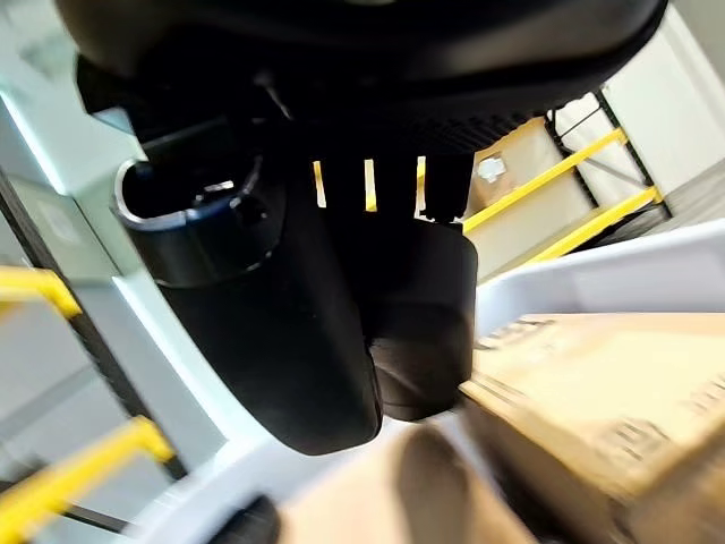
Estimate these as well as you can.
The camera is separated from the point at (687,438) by 115mm.
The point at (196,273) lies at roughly 62mm from the camera.
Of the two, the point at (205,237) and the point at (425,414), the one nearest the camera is the point at (205,237).
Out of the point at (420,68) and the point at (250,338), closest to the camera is the point at (420,68).
